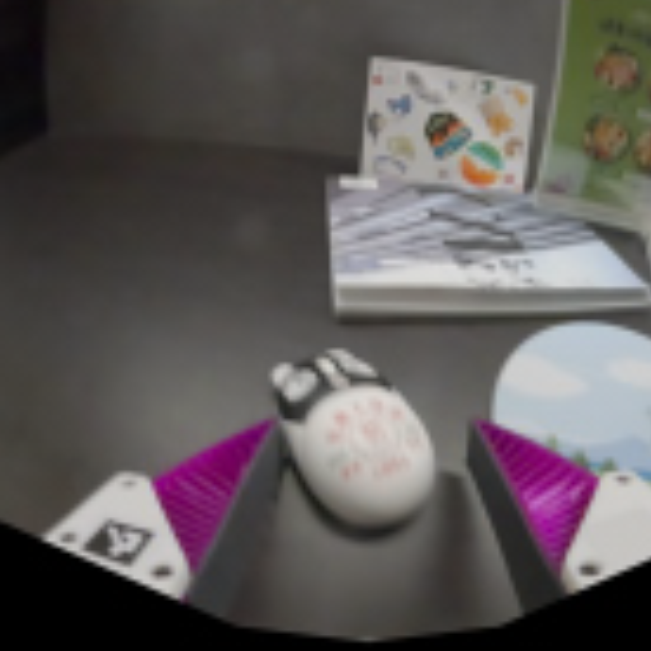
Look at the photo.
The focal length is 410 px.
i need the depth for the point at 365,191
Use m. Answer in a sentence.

Relative to the camera, the point at 365,191 sits at a depth of 0.432 meters.

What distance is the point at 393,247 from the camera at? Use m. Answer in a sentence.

From the viewpoint of this photo, the point at 393,247 is 0.341 meters away.

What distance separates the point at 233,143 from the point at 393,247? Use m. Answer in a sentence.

The distance separating the point at 233,143 and the point at 393,247 is roughly 0.378 meters.

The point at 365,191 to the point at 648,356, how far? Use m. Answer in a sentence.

The distance separating the point at 365,191 and the point at 648,356 is roughly 0.331 meters.

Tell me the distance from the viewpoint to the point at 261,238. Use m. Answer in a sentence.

The point at 261,238 appears at a camera distance of 0.371 meters.

